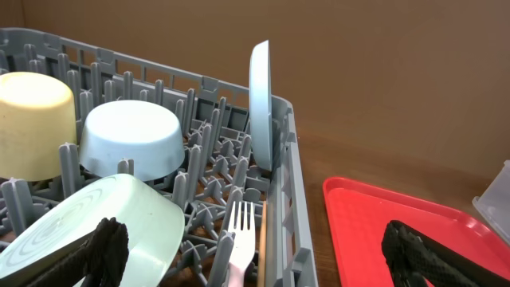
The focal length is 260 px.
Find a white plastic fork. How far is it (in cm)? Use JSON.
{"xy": [243, 250], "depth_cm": 21.5}
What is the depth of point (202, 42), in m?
0.561
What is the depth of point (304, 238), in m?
0.193
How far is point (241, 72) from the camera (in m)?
0.585
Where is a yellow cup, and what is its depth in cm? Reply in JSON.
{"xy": [37, 122], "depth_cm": 22.1}
